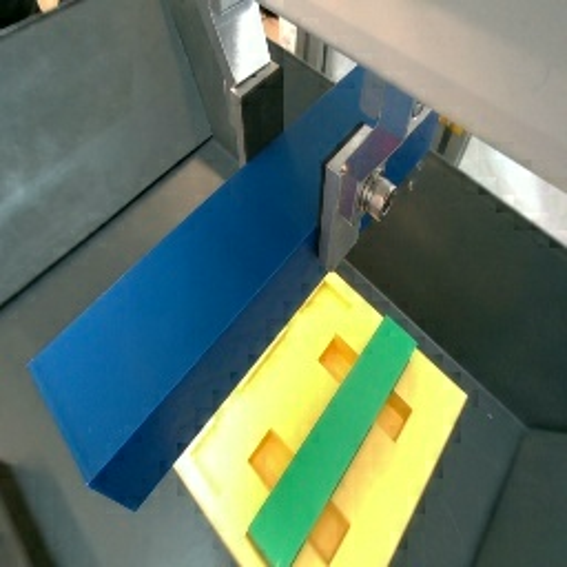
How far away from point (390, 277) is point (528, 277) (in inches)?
5.86

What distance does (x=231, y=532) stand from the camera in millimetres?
289

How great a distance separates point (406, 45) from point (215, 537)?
0.358 meters

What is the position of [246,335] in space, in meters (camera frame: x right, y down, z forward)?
(-0.011, 0.014, 0.128)

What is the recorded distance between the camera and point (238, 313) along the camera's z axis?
0.385 feet

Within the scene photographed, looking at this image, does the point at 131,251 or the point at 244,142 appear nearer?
the point at 244,142

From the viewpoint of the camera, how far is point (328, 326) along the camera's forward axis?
0.384 meters

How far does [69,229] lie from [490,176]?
571mm

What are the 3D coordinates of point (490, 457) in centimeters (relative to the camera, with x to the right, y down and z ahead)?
(23.1, 14.2, 37.1)

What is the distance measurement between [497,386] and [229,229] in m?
0.386

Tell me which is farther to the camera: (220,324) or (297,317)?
(297,317)

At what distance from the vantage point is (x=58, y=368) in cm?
10.8

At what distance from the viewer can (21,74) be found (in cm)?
44.4

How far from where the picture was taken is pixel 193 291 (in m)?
0.121

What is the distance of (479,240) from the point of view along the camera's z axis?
337mm

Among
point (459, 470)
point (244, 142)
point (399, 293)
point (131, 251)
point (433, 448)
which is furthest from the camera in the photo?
point (131, 251)

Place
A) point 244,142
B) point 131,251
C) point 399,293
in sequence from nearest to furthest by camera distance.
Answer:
point 244,142
point 399,293
point 131,251

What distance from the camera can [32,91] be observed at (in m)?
0.450

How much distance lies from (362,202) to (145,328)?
7.9 cm

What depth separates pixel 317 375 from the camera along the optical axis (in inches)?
13.83

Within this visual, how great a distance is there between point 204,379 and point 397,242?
341mm

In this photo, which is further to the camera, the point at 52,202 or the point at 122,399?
the point at 52,202

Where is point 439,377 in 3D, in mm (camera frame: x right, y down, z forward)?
(166, 72, 351)
